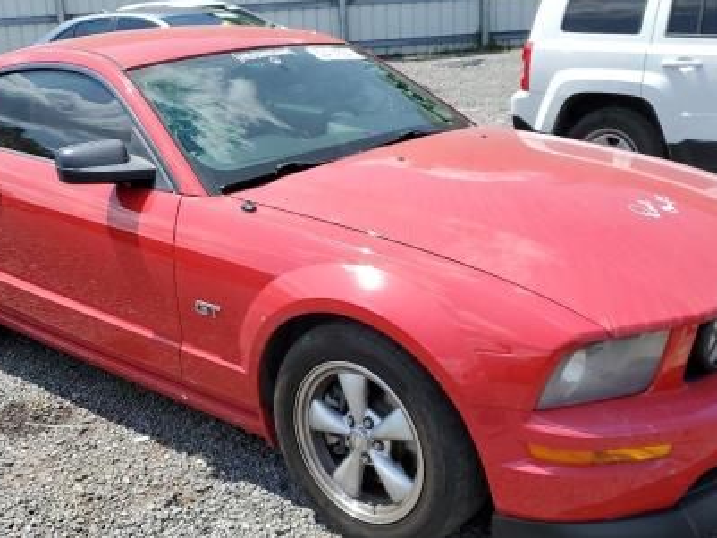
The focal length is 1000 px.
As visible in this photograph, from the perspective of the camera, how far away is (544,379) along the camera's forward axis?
8.74 ft

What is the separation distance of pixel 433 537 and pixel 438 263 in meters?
0.82

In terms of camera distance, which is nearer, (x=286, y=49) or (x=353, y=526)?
(x=353, y=526)

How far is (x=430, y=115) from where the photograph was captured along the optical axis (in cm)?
436

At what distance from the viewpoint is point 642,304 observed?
8.99ft

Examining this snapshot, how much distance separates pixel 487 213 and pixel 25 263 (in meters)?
2.10

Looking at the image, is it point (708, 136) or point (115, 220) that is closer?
point (115, 220)

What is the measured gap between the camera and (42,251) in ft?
13.5

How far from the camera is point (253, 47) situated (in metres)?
4.24

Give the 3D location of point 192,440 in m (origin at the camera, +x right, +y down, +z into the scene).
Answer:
(-0.67, 0.69, 3.99)

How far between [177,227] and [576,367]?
151cm

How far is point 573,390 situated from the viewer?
8.86ft

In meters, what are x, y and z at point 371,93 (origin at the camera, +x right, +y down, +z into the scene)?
(0.05, -0.75, 4.28)

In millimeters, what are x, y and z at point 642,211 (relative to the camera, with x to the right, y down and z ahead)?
(933, -187, 3295)

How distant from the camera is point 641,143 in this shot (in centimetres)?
703

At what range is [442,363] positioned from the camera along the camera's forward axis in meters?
2.76

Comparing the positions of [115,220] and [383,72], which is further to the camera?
[383,72]

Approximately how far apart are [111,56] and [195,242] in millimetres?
1098

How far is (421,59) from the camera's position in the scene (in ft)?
63.0

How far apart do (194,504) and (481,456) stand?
1.22m

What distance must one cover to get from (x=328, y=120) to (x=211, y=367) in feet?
3.73

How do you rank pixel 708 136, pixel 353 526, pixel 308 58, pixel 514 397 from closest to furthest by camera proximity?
pixel 514 397 → pixel 353 526 → pixel 308 58 → pixel 708 136

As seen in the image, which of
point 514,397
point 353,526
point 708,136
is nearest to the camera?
point 514,397
